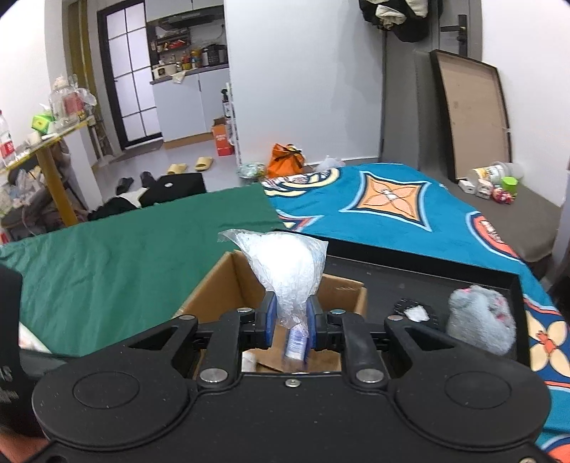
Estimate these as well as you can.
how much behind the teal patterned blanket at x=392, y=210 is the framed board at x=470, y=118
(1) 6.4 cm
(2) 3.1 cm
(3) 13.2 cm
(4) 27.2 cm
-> 3
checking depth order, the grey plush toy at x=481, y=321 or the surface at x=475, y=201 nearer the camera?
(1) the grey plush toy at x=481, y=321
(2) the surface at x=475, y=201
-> 1
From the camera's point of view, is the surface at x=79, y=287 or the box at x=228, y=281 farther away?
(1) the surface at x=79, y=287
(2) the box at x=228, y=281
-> 1
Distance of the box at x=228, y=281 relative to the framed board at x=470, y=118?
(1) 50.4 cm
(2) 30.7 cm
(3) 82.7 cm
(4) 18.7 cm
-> 3
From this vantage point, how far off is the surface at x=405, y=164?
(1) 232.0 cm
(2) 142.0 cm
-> 2
